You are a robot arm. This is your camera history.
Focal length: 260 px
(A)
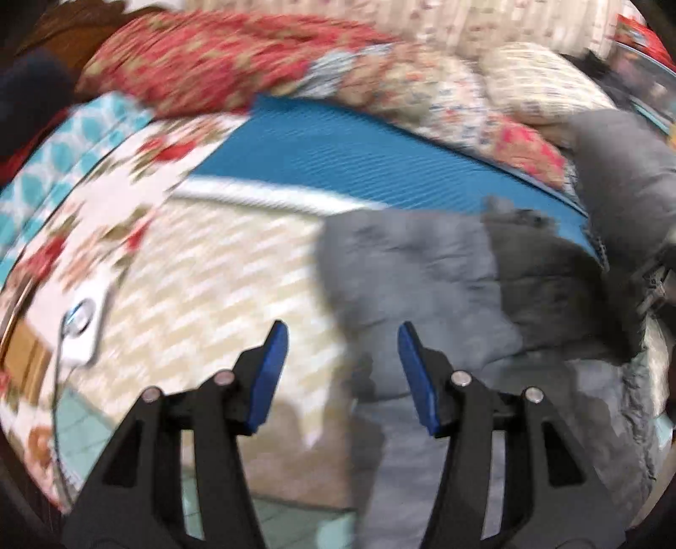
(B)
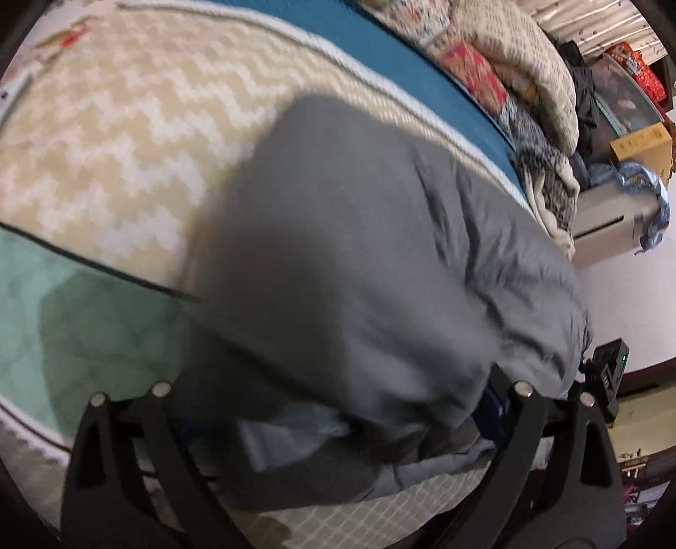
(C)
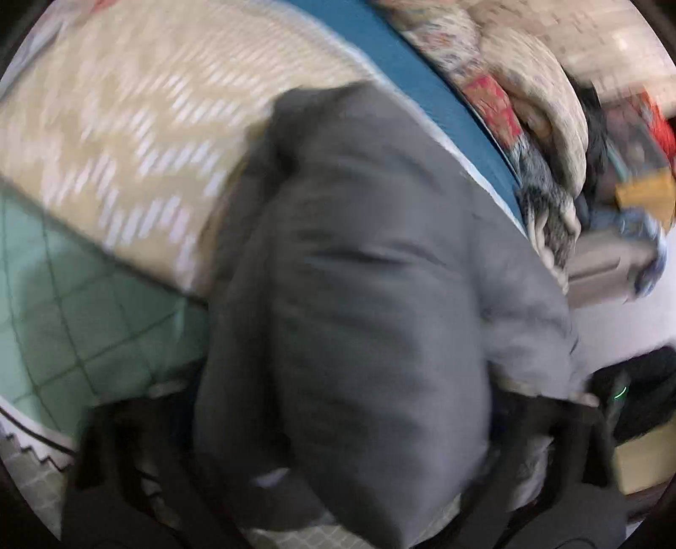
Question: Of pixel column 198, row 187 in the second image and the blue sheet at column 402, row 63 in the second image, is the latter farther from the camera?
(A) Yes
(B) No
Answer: A

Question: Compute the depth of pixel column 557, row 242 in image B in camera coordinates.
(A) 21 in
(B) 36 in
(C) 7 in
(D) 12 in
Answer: A

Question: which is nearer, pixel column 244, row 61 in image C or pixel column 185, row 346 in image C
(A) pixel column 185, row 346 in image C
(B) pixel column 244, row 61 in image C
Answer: A

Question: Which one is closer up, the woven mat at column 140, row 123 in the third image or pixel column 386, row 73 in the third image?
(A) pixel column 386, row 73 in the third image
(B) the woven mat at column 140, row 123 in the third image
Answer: B

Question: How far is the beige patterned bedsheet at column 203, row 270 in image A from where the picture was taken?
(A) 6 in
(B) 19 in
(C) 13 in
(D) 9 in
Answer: D

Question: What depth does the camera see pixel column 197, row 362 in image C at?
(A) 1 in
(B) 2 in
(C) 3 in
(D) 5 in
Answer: C

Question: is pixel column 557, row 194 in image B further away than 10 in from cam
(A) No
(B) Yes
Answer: B

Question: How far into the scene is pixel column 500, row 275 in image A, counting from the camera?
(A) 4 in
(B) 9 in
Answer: B

